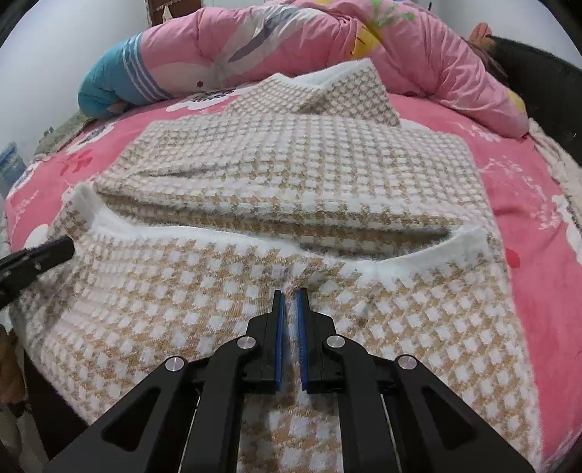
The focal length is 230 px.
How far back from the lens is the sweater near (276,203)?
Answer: 13.5 centimeters.
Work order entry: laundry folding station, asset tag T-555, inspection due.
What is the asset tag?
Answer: T-555
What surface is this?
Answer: A bed with pink patterned bedding
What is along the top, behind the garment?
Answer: A bunched-up, mostly pink cover
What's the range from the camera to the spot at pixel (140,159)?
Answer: 20.5 centimeters.
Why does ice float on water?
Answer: Ice is less dense than liquid water because its molecules are spaced farther apart when frozen.
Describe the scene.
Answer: A beige and white textured knit garment is spread out on a bed with pink patterned bedding. A bunched-up pink cover with some blue and yellow lies behind it. Dark gripper fingers reach in from the bottom of the view.
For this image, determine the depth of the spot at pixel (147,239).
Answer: 14.0 centimeters.
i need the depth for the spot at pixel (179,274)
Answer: 11.9 centimeters.
